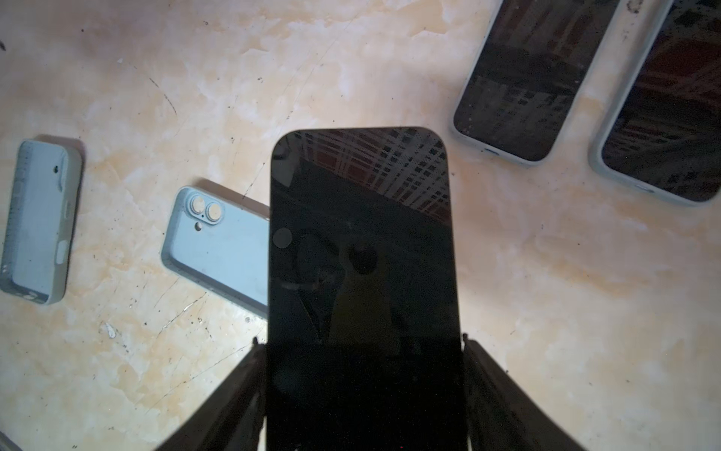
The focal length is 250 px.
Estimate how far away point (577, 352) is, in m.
0.18
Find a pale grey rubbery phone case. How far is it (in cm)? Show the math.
Position in the image: (214, 251)
Endpoints: (205, 288), (244, 208)
Span in pixels = √((244 − 205)² + (288 − 208)²) = 89 px
True span ≈ 7.6 cm
Depth = focal length × true span / span in pixels = 250 × 7.6 / 89 = 21.3 cm
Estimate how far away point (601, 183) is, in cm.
17.6
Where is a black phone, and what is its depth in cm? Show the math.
Position in the image: (662, 147)
Endpoints: (660, 27), (660, 196)
Span in pixels = 196 − 27 = 169 px
True span ≈ 10.4 cm
Depth = focal length × true span / span in pixels = 250 × 10.4 / 169 = 15.4 cm
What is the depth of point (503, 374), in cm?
7.8
